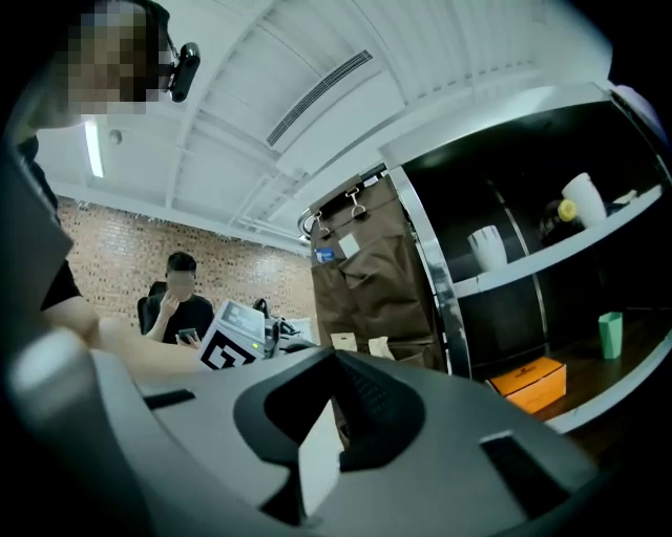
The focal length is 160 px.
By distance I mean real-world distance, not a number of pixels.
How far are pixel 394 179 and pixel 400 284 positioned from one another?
19.4cm

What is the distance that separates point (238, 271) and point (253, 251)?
0.515m

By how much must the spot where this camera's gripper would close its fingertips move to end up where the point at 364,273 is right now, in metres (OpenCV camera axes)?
(0.051, -0.044, 0.140)

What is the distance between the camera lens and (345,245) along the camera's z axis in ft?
0.891

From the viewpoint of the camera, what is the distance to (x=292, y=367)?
7.4 cm

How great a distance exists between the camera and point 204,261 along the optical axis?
2061mm

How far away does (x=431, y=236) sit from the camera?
8.57 inches

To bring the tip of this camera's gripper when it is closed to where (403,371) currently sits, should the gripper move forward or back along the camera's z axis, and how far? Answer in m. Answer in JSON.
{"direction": "back", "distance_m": 0.039}

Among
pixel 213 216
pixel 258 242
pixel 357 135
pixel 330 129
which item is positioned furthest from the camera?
pixel 258 242

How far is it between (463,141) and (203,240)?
307.1cm

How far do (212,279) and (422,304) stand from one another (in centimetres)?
279.1

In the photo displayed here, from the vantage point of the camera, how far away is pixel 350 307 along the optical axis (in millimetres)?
300

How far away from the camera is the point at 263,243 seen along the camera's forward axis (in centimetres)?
300.9

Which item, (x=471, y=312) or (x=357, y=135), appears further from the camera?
(x=357, y=135)

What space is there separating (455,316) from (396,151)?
31.9 centimetres

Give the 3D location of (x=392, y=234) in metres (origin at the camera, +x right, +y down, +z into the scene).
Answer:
(0.104, -0.063, 0.286)

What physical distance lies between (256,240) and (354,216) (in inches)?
119.45

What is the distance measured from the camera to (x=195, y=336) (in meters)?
0.602

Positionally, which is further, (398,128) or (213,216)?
(213,216)

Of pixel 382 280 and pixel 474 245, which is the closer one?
pixel 382 280

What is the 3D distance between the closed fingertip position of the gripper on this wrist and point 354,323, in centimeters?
21.2

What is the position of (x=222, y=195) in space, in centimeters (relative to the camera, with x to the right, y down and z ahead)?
(-177.0, -111.9, 202.0)

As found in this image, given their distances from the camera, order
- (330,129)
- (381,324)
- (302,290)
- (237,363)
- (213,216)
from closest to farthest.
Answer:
(237,363) < (381,324) < (330,129) < (213,216) < (302,290)

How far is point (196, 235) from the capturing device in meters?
2.042

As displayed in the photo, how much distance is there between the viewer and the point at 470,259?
0.499m

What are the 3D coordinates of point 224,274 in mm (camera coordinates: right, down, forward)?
(-1831, 106, 2273)

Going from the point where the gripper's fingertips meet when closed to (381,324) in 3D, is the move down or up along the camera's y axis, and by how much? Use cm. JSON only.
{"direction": "down", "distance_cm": 4.8}
